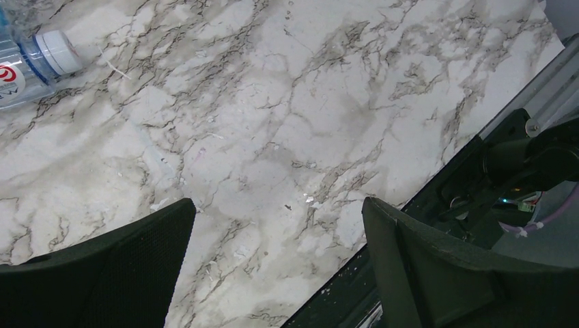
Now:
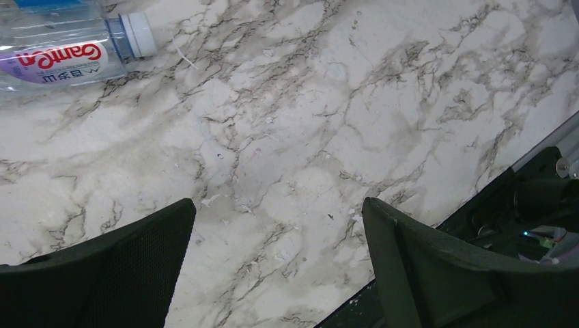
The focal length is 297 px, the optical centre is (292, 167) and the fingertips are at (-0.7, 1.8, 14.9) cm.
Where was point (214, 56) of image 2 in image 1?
[146, 64]
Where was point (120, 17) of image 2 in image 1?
[34, 37]
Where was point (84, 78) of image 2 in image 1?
[5, 100]
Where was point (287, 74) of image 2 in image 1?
[224, 72]
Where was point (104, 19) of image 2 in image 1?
[16, 41]
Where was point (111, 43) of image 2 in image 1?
[26, 64]
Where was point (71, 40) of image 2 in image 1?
out of view
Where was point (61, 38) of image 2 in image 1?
out of view
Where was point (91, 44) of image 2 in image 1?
[3, 66]
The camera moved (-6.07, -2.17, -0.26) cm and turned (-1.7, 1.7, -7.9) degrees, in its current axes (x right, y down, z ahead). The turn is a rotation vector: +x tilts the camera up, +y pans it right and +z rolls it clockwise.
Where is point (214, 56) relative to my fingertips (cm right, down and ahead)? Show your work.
Same point in image 1: (146, 64)
Lens distortion: small
With the camera's turn undone = (146, 64) rotated by (1.7, -1.7, 7.9) degrees = (150, 32)
Shift in x = 150 - 214 = -64 px
Pixels from centre = 150 - 292 = -142 px
Depth = (focal length * move right - pixels from centre * move ahead) / shift = (297 * (-6.07) - (-142) * (-0.26)) / (-64) = (-1802.79 - 36.92) / (-64) = -1839.71 / (-64) = 28.7 cm
Right of the camera = (x - centre x) * depth / focal length = (214 - 292) * 28.7 / 297 = -7.5 cm
Down from the camera = (y - centre y) * depth / focal length = (56 - 167) * 28.7 / 297 = -10.7 cm
From the fingertips = (right, down, depth) - fingertips = (-7.5, -10.7, 28.7) - (-0.7, 1.8, 14.9) = (-6.8, -12.5, 13.8) cm
Would closing now pinch that exact spot? no
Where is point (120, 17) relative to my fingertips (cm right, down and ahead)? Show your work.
Same point in image 1: (34, 37)
Lens distortion: small
With the camera's turn undone = (34, 37) rotated by (1.7, -1.7, 7.9) degrees = (36, -14)
Shift in x = 36 - 120 = -84 px
Pixels from centre = 36 - 292 = -256 px
Depth = (focal length * move right - pixels from centre * move ahead) / shift = (297 * (-6.07) - (-256) * (-0.26)) / (-84) = (-1802.79 - 66.56) / (-84) = -1869.35 / (-84) = 22.3 cm
Right of the camera ~ -13.1 cm
Down from the camera ~ -11.4 cm
From the fingertips = (right, down, depth) - fingertips = (-13.1, -11.4, 22.3) - (-0.7, 1.8, 14.9) = (-12.4, -13.2, 7.4) cm
Would closing now pinch that exact spot? no
